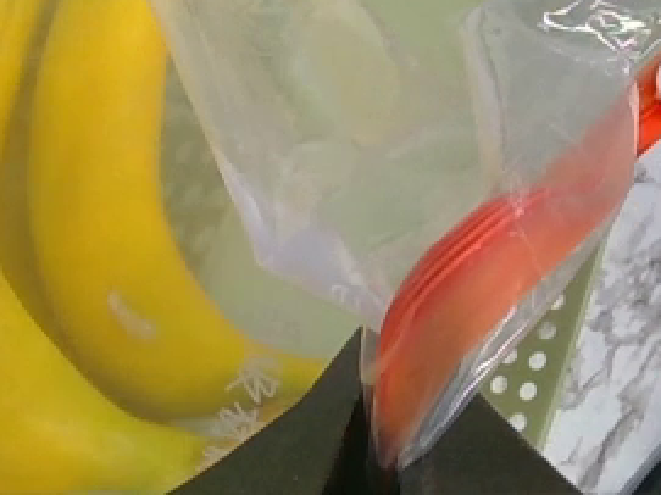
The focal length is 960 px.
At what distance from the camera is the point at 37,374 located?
0.696ft

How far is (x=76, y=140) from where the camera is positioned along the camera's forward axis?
230mm

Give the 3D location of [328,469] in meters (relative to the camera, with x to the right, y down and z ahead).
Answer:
(0.000, 0.020, 0.086)

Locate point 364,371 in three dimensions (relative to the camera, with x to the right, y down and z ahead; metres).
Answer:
(0.004, 0.015, 0.114)

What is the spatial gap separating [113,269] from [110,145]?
0.095ft

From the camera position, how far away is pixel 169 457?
0.699ft

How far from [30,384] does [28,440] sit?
12 millimetres

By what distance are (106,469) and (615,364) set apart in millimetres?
491

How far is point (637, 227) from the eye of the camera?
0.641m

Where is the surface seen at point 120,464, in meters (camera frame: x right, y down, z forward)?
(-0.043, 0.045, 0.209)

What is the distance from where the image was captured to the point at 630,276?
0.638 m

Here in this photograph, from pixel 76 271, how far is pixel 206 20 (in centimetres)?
6.6

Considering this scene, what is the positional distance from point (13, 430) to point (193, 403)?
4.0cm

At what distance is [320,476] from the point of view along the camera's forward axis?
0.085m

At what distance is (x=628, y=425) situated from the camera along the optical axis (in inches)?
25.83

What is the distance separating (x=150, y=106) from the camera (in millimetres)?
234

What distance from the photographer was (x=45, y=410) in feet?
0.684
